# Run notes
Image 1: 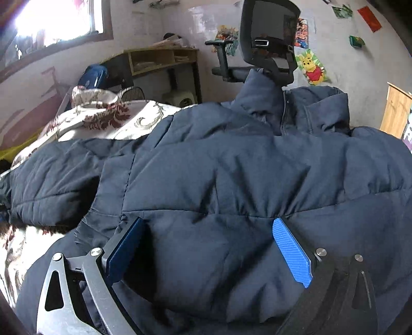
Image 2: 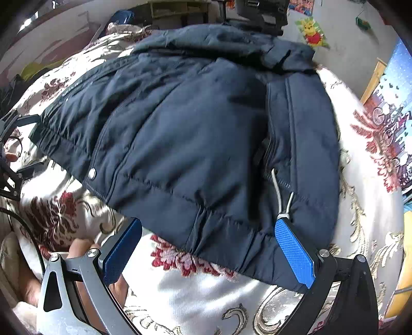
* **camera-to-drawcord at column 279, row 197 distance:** 13.4 cm.
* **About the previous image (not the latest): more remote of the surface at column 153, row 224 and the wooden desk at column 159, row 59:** The wooden desk at column 159, row 59.
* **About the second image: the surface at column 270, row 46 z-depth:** 25.9 cm.
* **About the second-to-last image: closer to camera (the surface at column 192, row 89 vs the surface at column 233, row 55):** The surface at column 233, row 55.
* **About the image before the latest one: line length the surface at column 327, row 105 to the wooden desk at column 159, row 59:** 109.2 cm.
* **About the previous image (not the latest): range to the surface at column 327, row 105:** 22.0 cm.
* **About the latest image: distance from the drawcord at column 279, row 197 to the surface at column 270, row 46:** 35.1 cm.
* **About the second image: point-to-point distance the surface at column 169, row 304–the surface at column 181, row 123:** 18.0 cm.
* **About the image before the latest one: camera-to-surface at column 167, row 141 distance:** 21.6 cm.
